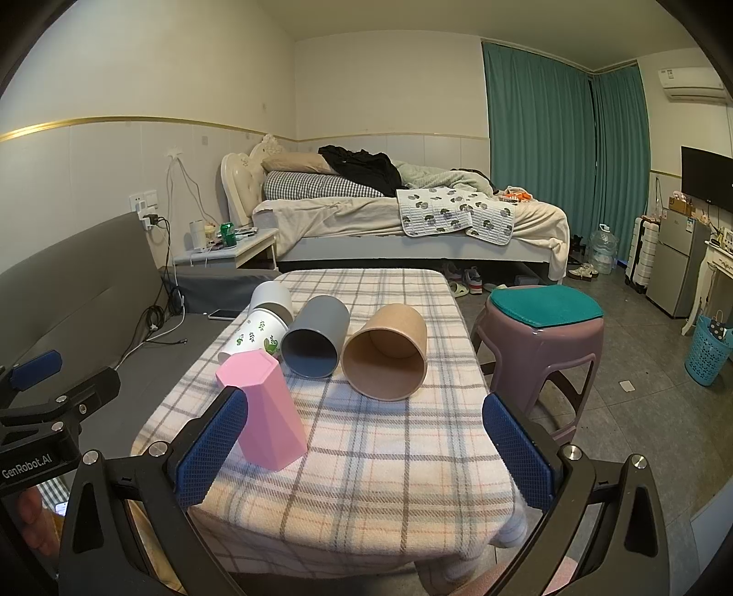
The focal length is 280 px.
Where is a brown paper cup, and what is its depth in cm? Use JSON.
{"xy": [387, 355], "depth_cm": 35.0}
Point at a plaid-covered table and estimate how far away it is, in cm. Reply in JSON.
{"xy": [390, 459], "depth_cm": 22.3}
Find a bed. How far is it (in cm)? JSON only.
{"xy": [412, 225], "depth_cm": 147.0}
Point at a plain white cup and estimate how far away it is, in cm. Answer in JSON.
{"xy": [270, 298], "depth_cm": 38.1}
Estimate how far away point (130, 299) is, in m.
0.72
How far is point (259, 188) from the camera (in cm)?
167.2
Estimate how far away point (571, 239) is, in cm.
266.7
